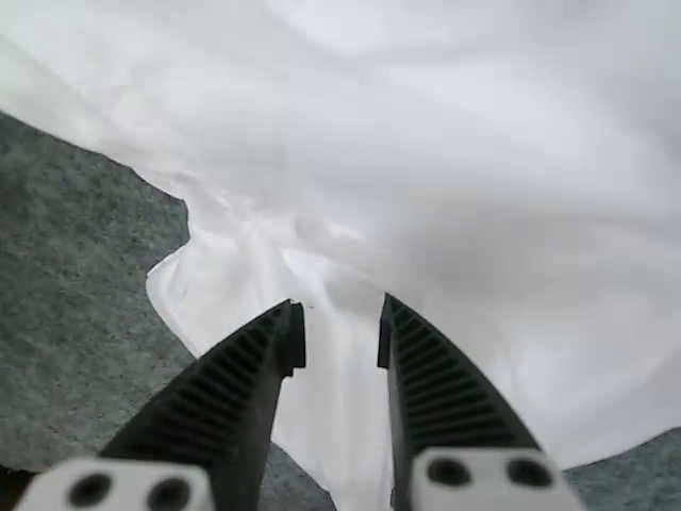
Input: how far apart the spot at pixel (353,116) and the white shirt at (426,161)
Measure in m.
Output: 0.02
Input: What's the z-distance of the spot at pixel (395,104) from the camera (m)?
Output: 0.12
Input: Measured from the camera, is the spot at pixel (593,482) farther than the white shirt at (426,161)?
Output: Yes
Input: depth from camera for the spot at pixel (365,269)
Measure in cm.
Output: 15
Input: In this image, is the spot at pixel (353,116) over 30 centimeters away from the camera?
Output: No
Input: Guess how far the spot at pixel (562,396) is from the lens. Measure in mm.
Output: 170
